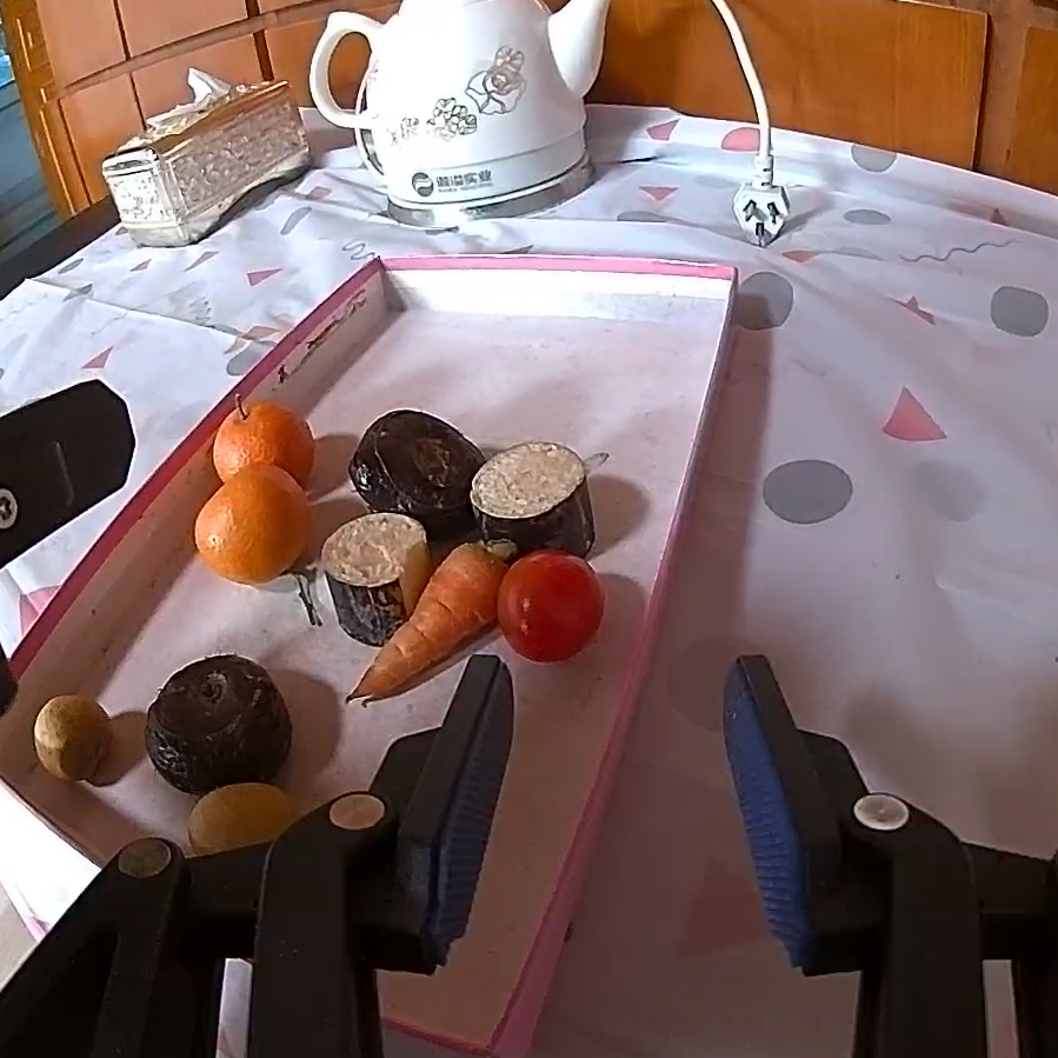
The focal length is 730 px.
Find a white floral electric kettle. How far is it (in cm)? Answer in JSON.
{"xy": [479, 93], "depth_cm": 39.3}
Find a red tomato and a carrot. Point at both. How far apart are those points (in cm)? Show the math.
Red tomato: at (549, 604), depth ≈ 18.3 cm
Carrot: at (437, 619), depth ≈ 19.2 cm
Difference in the image plane ≈ 3.3 cm
Depth difference = 19.2 - 18.3 = 0.9 cm
Distance = √(difference in the image plane² + depth difference²) = √(3.3² + 0.9²) = 3.4 cm
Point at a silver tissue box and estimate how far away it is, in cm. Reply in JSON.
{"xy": [201, 164], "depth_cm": 49.7}
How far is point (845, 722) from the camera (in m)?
0.180
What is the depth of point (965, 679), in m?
0.186
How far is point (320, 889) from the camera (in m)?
0.062
